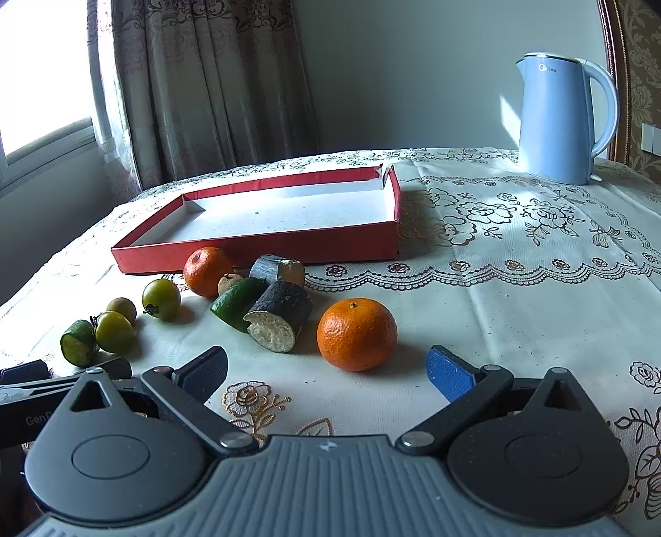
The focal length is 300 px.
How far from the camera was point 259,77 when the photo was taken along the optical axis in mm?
1045

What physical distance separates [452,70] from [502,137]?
0.296m

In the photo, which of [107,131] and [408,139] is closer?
[107,131]

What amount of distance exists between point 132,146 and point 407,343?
0.873 meters

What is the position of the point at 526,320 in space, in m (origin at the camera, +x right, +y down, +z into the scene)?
(0.135, 0.031, 0.177)

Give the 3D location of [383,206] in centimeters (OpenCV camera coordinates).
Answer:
(6.8, -8.2, 35.9)

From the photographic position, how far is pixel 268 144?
1.166 m

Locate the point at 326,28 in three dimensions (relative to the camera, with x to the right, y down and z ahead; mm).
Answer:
(-1, -1043, 1005)

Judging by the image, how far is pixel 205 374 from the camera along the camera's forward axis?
0.344ft

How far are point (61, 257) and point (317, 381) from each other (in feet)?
1.869

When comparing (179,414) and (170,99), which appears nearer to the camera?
(179,414)

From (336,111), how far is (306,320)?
4.056ft

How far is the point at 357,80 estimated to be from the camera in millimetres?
1081

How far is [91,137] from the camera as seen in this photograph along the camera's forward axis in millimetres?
691

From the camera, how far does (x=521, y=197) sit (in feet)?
1.164

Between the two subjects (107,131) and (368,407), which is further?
(107,131)

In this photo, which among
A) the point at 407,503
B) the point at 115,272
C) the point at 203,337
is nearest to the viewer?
the point at 407,503

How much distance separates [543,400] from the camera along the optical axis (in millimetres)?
62

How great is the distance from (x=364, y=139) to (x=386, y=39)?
452 millimetres

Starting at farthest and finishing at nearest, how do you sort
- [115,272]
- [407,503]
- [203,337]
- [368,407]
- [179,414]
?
1. [115,272]
2. [203,337]
3. [368,407]
4. [179,414]
5. [407,503]

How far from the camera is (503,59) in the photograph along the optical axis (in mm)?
723

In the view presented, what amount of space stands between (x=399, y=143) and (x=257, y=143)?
21.87 inches

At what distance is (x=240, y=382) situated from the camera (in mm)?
171
